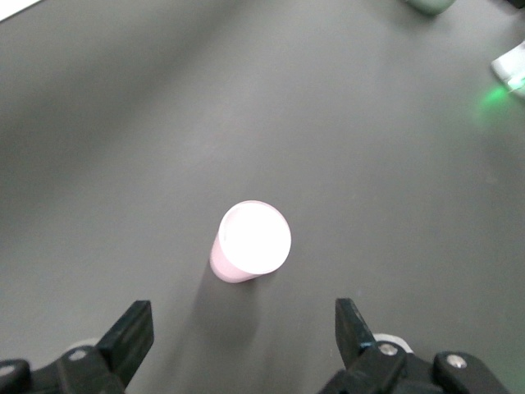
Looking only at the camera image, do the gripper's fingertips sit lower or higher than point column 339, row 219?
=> lower
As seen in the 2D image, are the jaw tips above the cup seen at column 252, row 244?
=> no
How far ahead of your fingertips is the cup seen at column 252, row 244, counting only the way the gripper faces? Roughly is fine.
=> 0.16m
